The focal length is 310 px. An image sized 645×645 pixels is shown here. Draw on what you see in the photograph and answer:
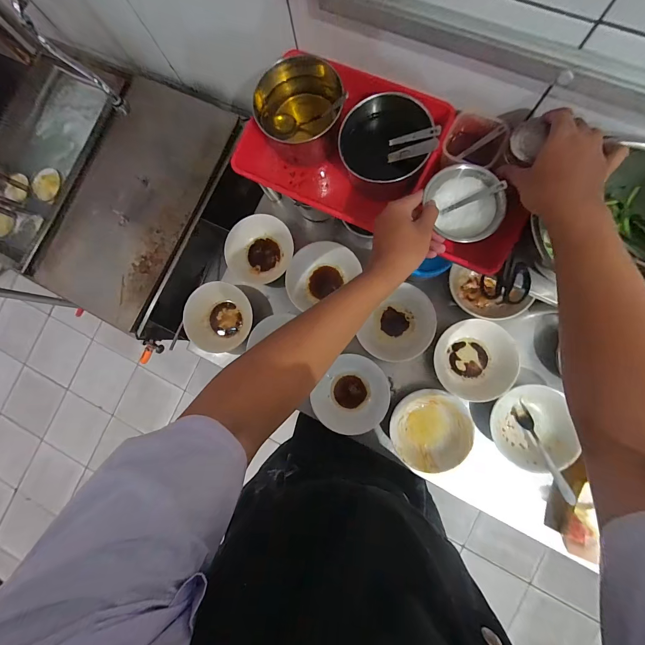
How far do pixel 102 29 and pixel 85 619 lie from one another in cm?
114.4

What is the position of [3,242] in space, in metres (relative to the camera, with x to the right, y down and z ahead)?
(-0.938, -0.236, 0.911)

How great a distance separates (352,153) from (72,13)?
0.832 m

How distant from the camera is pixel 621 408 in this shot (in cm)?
27.7

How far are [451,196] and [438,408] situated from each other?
1.320ft

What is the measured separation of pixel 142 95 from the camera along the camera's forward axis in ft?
2.526

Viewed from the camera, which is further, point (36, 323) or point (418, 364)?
point (36, 323)

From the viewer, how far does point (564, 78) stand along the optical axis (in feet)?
1.218

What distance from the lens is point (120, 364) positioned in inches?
65.42

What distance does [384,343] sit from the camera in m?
0.672

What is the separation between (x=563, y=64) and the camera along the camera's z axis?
37.4 cm

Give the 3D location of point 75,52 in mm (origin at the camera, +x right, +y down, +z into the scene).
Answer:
(-664, -724, 832)

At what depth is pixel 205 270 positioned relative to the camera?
0.846 metres

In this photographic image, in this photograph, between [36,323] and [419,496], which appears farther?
[36,323]

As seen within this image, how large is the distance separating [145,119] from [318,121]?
53.8 centimetres

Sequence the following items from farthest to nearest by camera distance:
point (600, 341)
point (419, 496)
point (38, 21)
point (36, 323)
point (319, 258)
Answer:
point (36, 323), point (38, 21), point (319, 258), point (419, 496), point (600, 341)

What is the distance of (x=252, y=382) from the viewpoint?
336 mm

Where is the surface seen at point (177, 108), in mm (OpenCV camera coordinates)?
(-374, -552, 799)

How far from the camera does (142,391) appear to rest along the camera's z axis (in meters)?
1.678

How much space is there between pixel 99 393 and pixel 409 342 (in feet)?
5.669

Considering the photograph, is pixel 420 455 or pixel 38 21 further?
pixel 38 21

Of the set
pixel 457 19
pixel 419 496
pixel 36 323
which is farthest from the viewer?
pixel 36 323

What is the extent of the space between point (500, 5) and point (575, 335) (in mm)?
395
